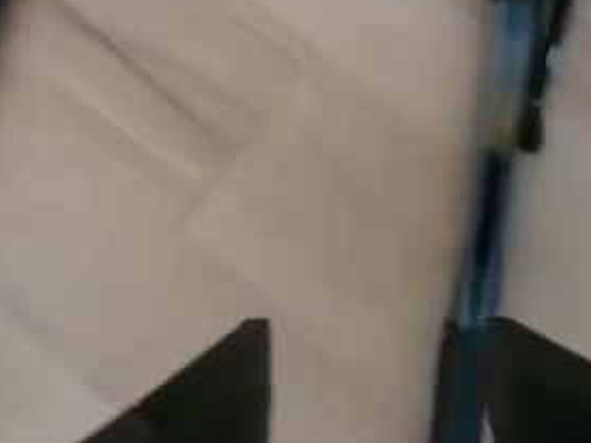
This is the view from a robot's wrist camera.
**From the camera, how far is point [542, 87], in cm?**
12.5

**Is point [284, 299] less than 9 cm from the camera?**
No.

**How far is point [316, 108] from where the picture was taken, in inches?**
5.2

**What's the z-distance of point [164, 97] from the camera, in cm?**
13.9

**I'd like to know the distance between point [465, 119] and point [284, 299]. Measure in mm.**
51

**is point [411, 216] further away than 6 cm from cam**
Yes.

